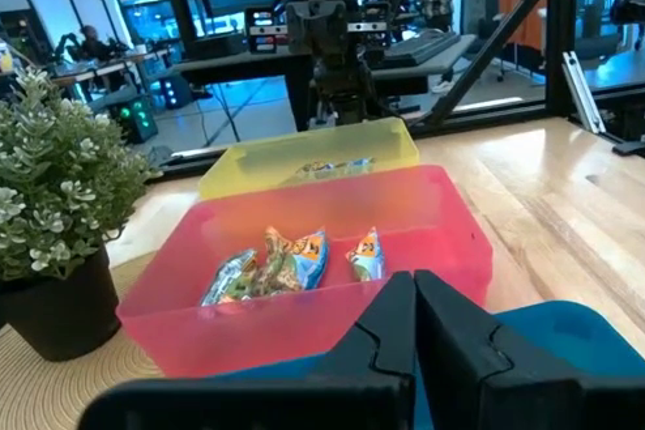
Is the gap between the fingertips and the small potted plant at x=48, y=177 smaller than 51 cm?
Yes.
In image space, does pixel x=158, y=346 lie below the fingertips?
Yes.
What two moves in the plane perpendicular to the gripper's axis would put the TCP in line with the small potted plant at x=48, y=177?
Left: 23.9 cm and down: 2.4 cm.
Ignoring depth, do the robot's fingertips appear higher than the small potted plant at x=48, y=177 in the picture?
No.
